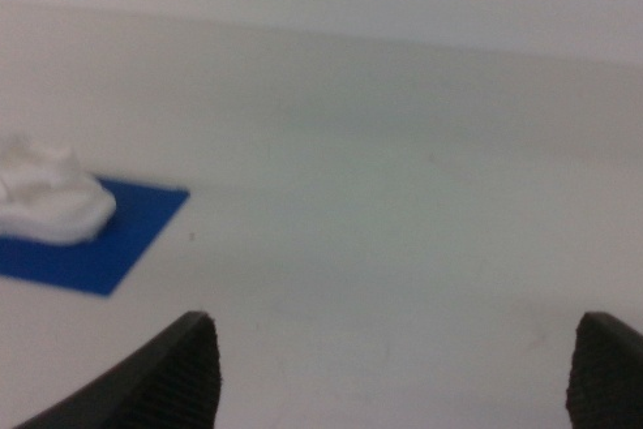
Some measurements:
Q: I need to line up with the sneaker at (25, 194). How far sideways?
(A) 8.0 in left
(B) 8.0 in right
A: A
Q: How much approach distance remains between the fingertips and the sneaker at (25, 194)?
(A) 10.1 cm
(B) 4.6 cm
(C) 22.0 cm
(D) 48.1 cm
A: C
